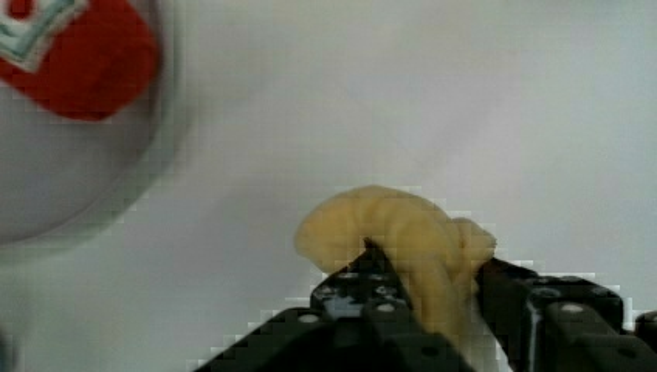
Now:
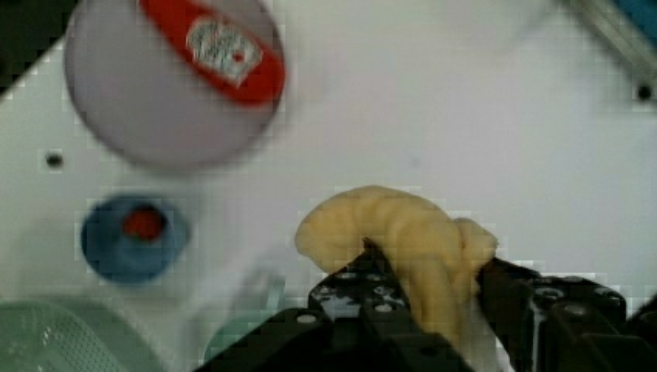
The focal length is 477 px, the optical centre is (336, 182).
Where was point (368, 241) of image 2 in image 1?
moved
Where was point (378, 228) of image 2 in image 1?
moved
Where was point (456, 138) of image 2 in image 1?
[633, 28]
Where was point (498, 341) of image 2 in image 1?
moved
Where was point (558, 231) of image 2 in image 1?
out of view
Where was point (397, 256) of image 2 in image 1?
moved
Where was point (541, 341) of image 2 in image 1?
on the gripper
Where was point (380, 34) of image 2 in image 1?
out of view
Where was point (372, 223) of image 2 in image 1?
moved
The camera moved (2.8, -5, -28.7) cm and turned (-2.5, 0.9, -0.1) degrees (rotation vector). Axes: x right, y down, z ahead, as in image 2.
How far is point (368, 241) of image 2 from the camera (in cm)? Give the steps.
Match in image 1: it moved, so can't triangulate
Depth by eye: about 17.0 cm
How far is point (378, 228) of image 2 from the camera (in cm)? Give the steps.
Match in image 1: it moved, so can't triangulate
Depth by eye: about 16.8 cm
